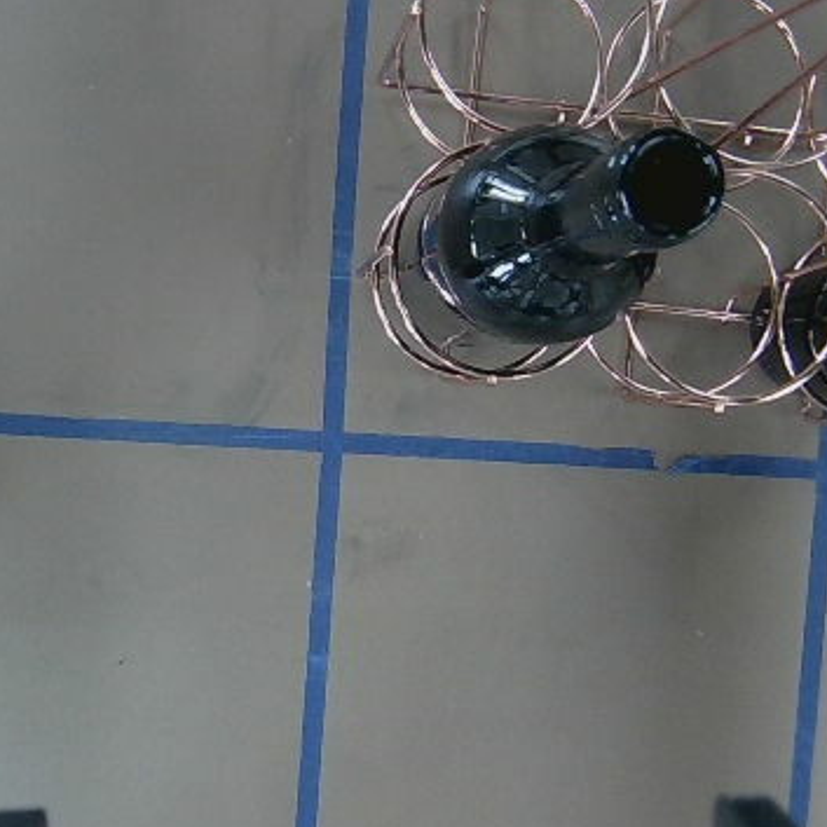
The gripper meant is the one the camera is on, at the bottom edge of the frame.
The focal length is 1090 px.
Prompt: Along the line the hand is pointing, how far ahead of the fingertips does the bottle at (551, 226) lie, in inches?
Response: About 6.5 in.

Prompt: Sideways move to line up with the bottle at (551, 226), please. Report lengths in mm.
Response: Right: 62 mm.

